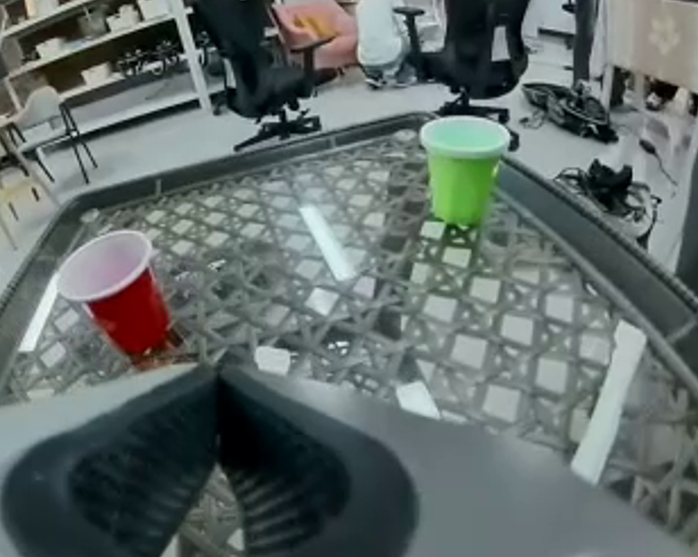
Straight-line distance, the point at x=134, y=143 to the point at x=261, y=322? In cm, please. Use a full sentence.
The point at x=261, y=322 lies at a distance from the point at x=134, y=143 of about 313.0 cm.
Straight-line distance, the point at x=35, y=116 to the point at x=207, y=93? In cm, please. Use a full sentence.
The point at x=207, y=93 lies at a distance from the point at x=35, y=116 of about 177.4 cm.
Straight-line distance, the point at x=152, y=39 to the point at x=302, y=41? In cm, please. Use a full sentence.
The point at x=302, y=41 lies at a distance from the point at x=152, y=39 of about 169.9 cm.
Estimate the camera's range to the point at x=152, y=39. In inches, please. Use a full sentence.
The distance between the lens and the point at x=152, y=39 is 103.3 in.
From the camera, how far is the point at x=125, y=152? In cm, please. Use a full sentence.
Seen from the camera, the point at x=125, y=152 lies at a depth of 237.4 cm.
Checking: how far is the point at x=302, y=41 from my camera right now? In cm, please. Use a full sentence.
The distance from the camera to the point at x=302, y=41 is 266.8 cm.
